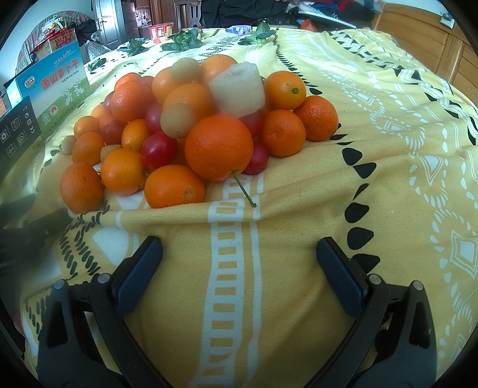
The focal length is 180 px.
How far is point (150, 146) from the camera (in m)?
0.104
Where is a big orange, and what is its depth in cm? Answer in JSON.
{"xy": [219, 148], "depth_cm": 9.1}
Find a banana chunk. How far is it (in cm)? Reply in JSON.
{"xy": [238, 90], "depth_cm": 9.8}
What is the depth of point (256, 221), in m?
0.092
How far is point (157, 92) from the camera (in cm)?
12.4
